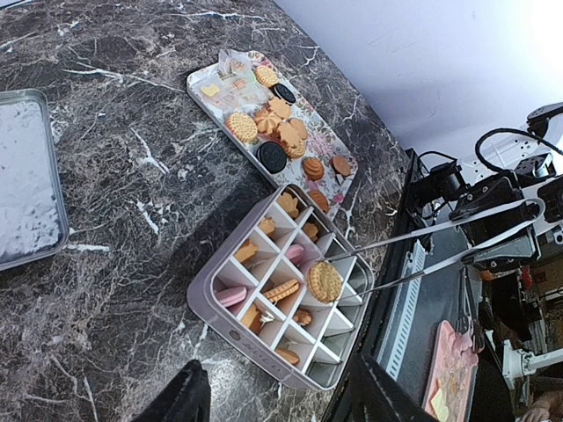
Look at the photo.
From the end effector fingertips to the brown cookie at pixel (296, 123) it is 44.7 centimetres.
